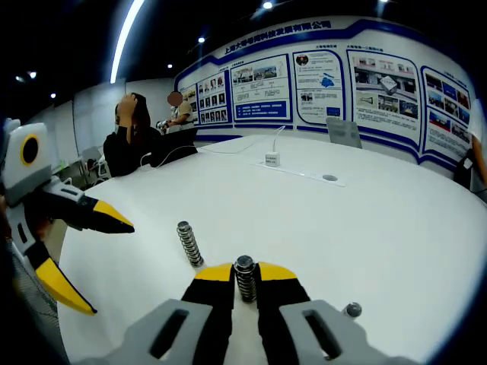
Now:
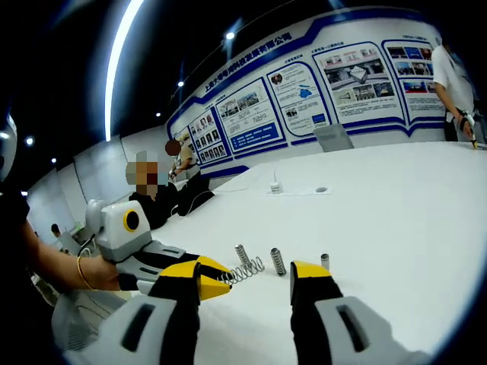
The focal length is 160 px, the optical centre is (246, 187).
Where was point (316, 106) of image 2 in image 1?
[335, 98]
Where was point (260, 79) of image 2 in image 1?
[285, 55]
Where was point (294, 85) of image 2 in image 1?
[318, 71]
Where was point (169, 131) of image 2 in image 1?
[176, 84]
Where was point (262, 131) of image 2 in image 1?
[270, 106]
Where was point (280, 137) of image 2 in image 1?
[287, 117]
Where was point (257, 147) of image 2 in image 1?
[261, 121]
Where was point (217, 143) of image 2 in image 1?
[221, 107]
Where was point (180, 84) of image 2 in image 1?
[201, 40]
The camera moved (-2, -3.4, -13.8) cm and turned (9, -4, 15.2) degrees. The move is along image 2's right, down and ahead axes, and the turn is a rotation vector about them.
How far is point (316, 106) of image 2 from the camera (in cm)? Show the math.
Match in image 1: (335, 98)
Lens distortion: too large to triangulate
Estimated depth ≈ 177.5 cm
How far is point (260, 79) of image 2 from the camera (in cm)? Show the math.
Match in image 1: (285, 55)
Lens distortion: too large to triangulate
Estimated depth ≈ 203.6 cm
